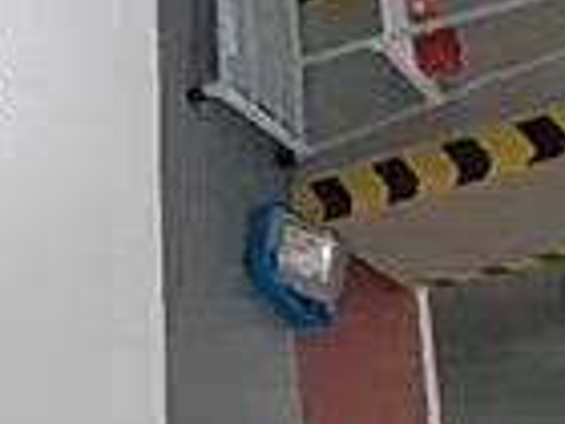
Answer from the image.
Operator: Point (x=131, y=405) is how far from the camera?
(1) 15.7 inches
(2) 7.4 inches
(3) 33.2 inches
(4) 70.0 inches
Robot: (1) 15.7 inches
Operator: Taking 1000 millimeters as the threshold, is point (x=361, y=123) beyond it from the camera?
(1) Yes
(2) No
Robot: (1) Yes
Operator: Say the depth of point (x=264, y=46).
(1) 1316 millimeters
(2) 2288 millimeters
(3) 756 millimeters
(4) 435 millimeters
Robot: (2) 2288 millimeters
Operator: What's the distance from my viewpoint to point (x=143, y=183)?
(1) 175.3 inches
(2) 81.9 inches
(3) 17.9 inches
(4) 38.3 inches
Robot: (3) 17.9 inches
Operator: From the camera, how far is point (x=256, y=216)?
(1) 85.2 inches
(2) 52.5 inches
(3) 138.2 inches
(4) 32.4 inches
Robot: (1) 85.2 inches
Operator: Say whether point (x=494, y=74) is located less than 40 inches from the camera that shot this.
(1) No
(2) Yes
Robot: (1) No
